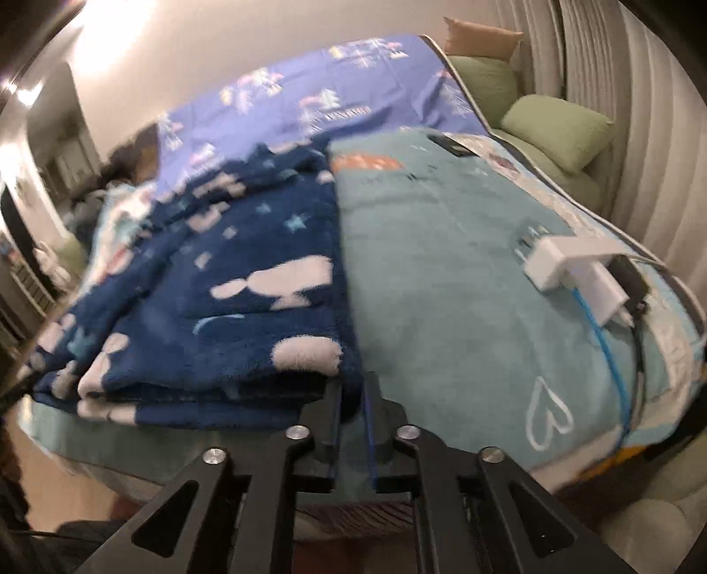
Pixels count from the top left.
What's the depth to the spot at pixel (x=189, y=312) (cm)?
18.9cm, roughly.
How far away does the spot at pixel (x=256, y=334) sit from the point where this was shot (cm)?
Its depth is about 15.2cm.
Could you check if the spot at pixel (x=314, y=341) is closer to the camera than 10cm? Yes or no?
No
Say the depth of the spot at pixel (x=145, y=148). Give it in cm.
It's roughly 98.1cm from the lens.
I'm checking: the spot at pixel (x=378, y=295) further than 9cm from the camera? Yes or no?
Yes
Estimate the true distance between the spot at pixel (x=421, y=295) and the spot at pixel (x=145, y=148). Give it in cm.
Looks like 169.6cm.
